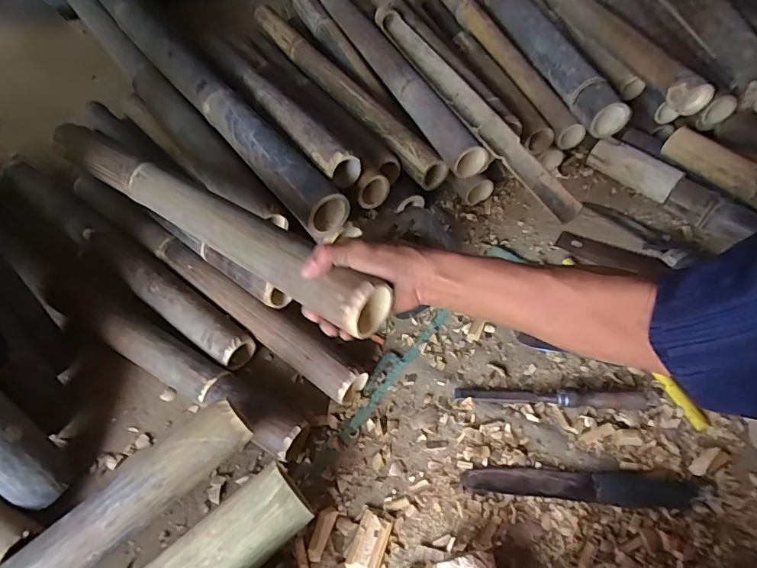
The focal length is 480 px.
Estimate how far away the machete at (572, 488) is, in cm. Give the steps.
Opposite edges: (463, 472), (704, 497)
Actual span ~ 29.1 cm
Apparent span = sqrt((704 - 463)**2 + (497 - 472)**2) = 242 px
Depth = focal length * actual span / apparent span = 480 * 29.1 / 242 = 57.7 cm
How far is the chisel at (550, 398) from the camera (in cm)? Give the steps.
Opposite edges: (453, 394), (647, 402)
Actual span ~ 25.9 cm
Apparent span = sqrt((647 - 453)**2 + (402 - 394)**2) = 194 px
Depth = focal length * actual span / apparent span = 480 * 25.9 / 194 = 64.1 cm
